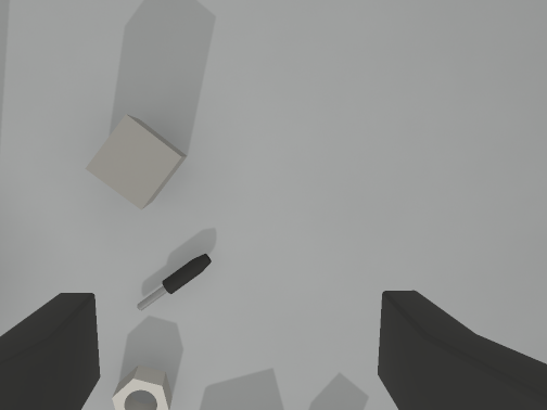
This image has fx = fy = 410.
the plug at pixel (178,279) camera range: 8 in
the block at pixel (136,162) observed depth: 7 in
the spot at pixel (482,193) camera distance: 9 in
